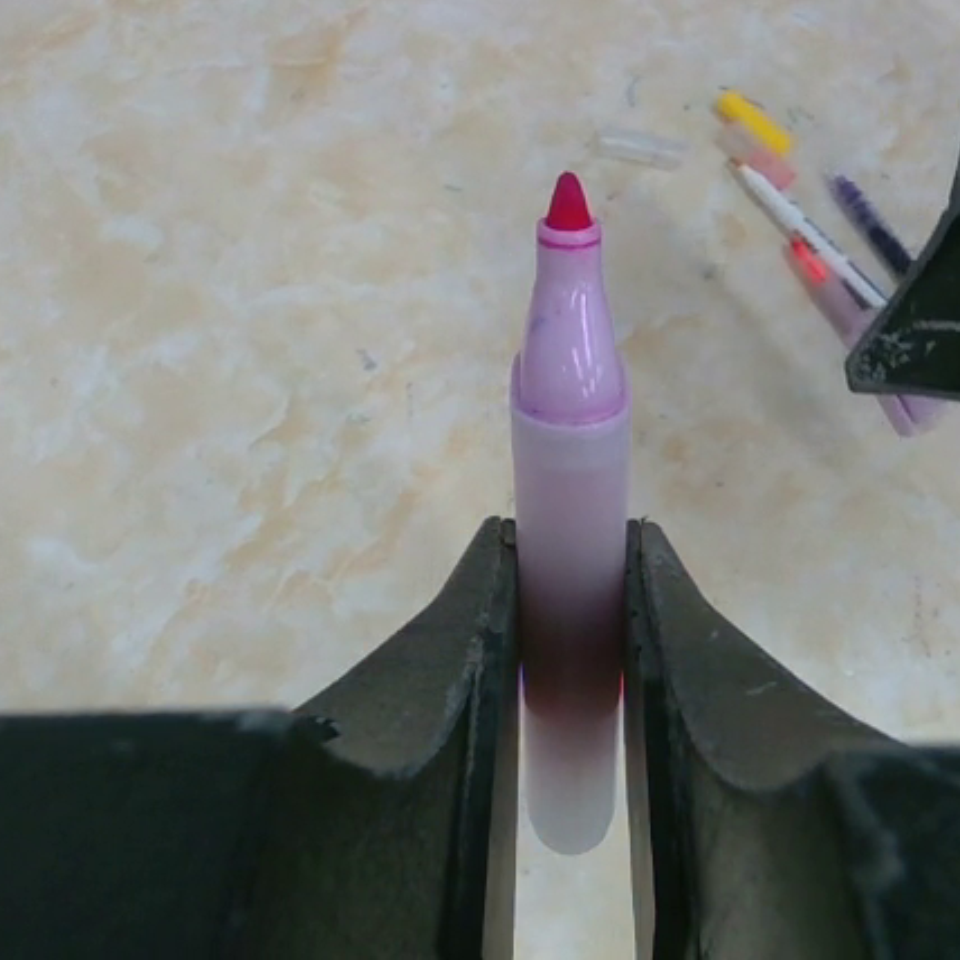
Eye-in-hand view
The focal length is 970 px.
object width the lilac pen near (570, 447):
13 mm.
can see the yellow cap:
Yep.
